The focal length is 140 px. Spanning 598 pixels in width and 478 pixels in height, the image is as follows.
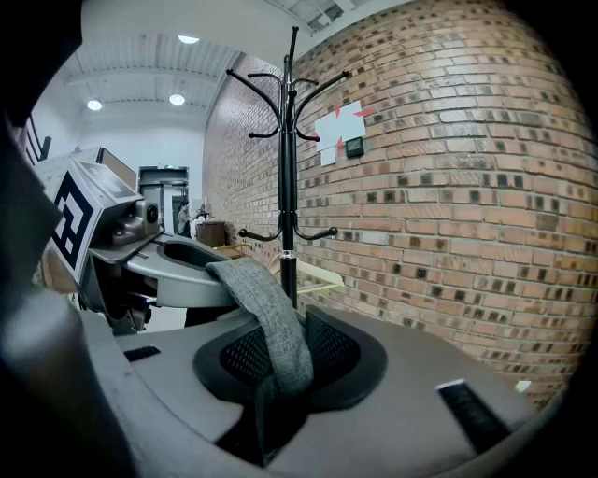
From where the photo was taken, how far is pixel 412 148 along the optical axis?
1.305ft

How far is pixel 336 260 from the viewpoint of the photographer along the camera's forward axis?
723 mm

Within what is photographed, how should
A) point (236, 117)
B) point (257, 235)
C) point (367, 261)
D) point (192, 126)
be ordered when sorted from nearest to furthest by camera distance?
1. point (257, 235)
2. point (367, 261)
3. point (236, 117)
4. point (192, 126)

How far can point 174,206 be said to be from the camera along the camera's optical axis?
10.228 ft

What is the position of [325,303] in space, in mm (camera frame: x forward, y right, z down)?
(804, 172, 400)

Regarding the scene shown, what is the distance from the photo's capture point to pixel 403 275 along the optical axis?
488 millimetres

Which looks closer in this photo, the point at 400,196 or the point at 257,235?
the point at 257,235

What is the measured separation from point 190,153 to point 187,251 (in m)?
4.808

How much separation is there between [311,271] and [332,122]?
0.761m

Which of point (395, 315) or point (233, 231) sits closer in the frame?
point (395, 315)

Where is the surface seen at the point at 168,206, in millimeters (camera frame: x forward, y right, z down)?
(3027, -3526, -864)

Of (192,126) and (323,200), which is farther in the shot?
(192,126)

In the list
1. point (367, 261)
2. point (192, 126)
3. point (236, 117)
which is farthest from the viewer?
point (192, 126)

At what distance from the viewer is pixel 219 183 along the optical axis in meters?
2.141

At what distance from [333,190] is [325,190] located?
0.048 m

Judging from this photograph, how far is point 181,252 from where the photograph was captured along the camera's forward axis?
5.44 inches

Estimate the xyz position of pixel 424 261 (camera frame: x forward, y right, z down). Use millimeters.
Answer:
(425, 483, 90)

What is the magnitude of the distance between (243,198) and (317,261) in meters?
1.115

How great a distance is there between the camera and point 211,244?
1.735 m

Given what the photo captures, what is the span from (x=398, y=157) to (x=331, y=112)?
1.499 ft

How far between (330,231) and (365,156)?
0.468 meters

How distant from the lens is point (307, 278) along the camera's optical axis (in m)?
0.526

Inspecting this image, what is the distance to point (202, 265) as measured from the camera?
147 mm
